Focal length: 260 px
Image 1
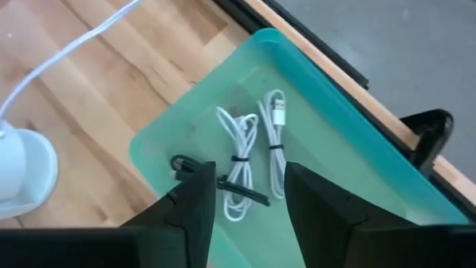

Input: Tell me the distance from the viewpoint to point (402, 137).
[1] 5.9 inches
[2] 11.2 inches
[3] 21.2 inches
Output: 2
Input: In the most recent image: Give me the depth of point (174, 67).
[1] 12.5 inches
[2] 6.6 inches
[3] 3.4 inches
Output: 1
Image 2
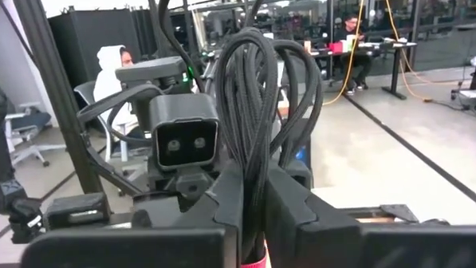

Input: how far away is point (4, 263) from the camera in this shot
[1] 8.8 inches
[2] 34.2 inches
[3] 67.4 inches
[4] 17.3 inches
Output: 3
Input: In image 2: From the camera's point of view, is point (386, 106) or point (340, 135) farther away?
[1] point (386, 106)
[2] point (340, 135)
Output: 1
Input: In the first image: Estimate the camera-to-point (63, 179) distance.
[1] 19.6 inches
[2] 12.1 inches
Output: 2
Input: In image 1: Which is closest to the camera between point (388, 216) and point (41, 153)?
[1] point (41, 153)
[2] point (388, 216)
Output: 2
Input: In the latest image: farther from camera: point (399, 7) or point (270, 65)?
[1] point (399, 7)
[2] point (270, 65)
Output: 1
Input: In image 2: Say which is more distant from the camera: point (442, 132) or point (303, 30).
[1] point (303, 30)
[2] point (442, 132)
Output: 1
